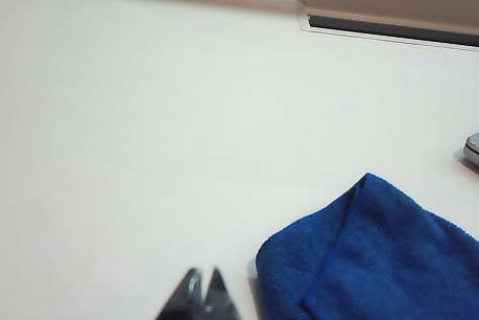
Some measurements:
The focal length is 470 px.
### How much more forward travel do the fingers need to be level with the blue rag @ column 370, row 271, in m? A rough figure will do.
0.14 m

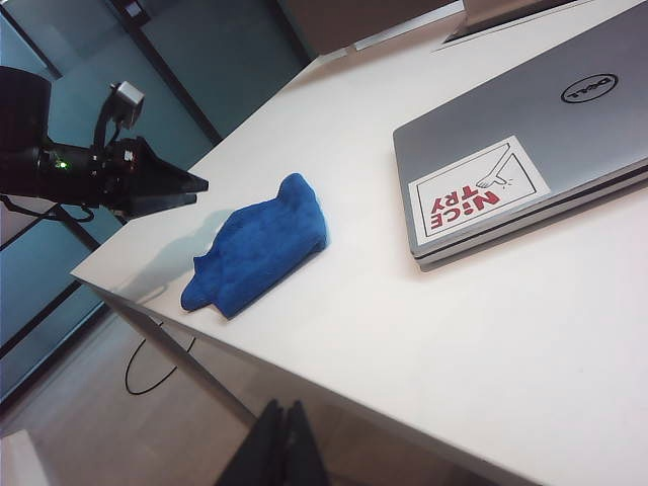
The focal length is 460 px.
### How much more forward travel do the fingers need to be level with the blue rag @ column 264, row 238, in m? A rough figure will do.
0.36 m

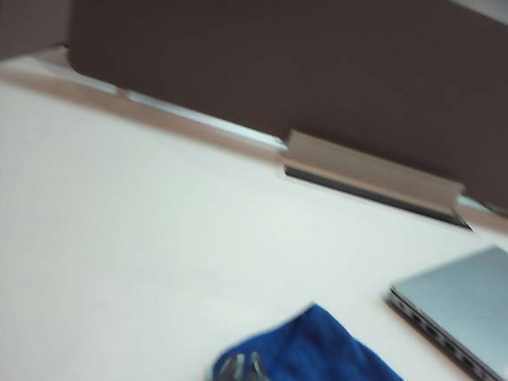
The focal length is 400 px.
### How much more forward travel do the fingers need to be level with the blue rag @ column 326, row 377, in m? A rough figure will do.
0.14 m

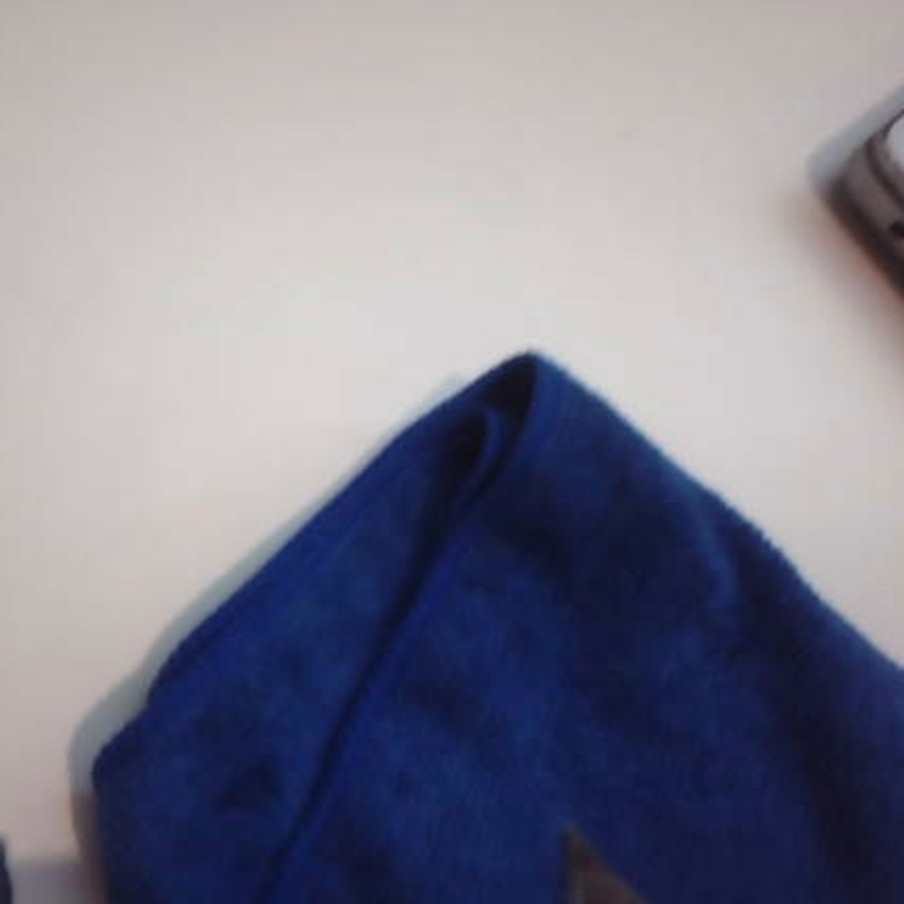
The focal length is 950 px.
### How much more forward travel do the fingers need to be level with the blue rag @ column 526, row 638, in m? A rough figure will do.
0.08 m

